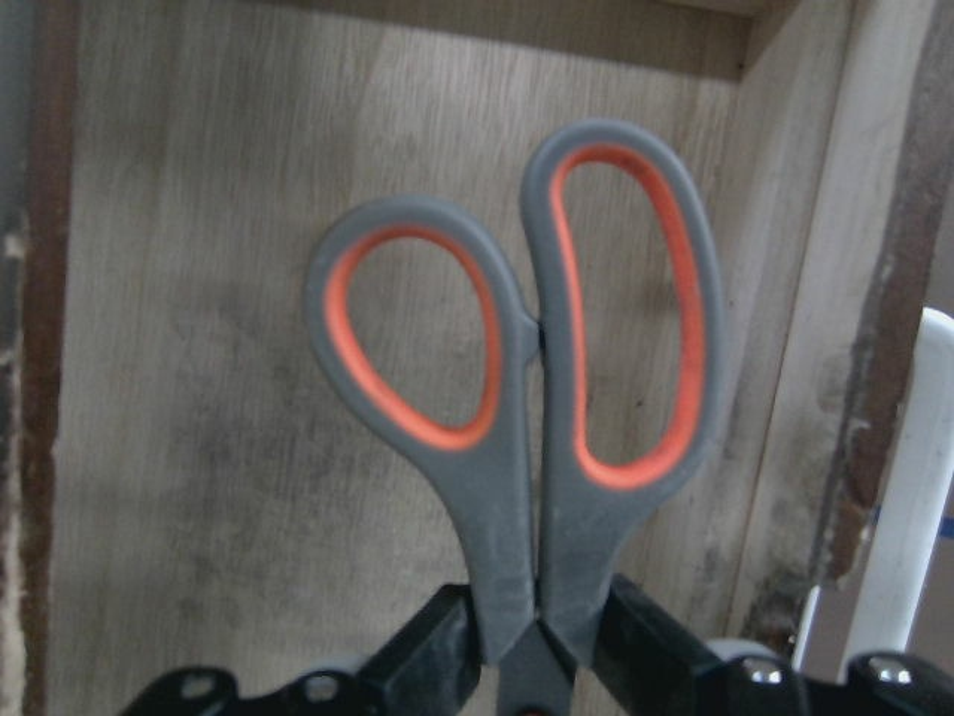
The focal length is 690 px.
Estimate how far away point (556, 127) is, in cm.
18.9
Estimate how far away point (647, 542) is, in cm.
20.3
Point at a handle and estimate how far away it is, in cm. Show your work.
Position in the image: (594, 500)
Edge pixels: (546, 393), (719, 385)
Size in pixels = √((719 − 546)² + (393 − 385)²) = 173 px
True size ≈ 3.4 cm
Distance = focal length × true size ÷ size in pixels = 690 × 3.4 ÷ 173 = 13.6 cm
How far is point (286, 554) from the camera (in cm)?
20.5
